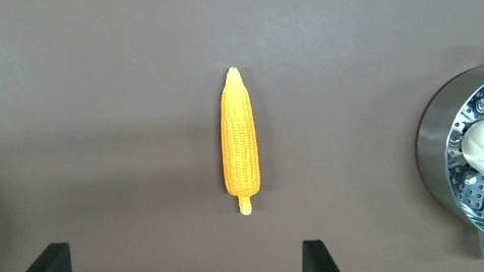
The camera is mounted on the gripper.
Report the longest visible dimension of the corn. Answer in a sentence.
I'd say 211 millimeters.
Determine whether the corn is wider than 20 millimeters.
yes
So how far away from us is the corn in this picture? Tell me briefly.
Approximately 538 millimeters.
